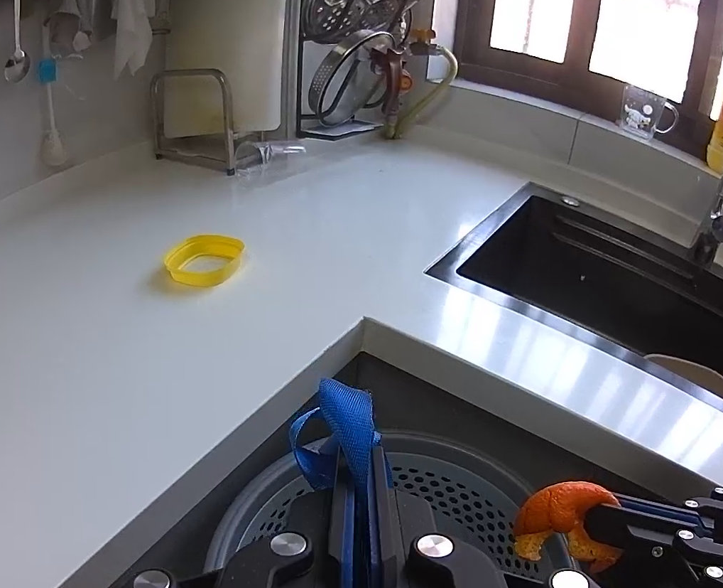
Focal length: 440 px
Operator: Tell me the distance between the camera and the white L-shaped counter at [40, 371]. [inches] Return JSON.
Robot: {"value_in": 10.7}
Operator: i need the depth for the black sink at [630, 294]
[inches] Return JSON.
Robot: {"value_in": 25.4}
Operator: In this picture, how far from the camera is the grey perforated waste basket at [451, 492] (inches)? Return JSON.
Robot: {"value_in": 13.8}
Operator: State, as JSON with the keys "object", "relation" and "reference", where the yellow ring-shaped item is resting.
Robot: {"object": "yellow ring-shaped item", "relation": "on", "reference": "white counter"}
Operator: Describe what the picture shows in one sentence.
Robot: A kitchen corner is seen from above a grey perforated container, with black grippers in the foreground, a white countertop, a dark sink and a window behind.
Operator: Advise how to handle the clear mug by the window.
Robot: Hold it gently by its handle.
